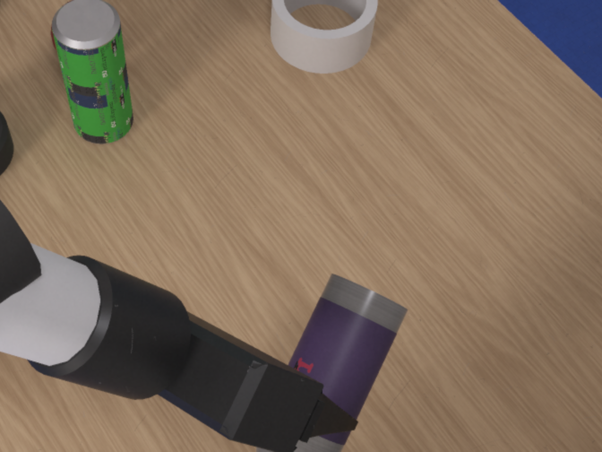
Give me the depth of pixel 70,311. 38.6 cm
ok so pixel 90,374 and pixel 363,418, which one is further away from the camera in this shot pixel 363,418
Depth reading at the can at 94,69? 78.6 cm
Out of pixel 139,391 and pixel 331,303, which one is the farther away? pixel 331,303
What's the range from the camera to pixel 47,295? 37.6 cm
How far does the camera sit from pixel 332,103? 91.5 cm
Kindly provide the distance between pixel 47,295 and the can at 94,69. 44.1 cm
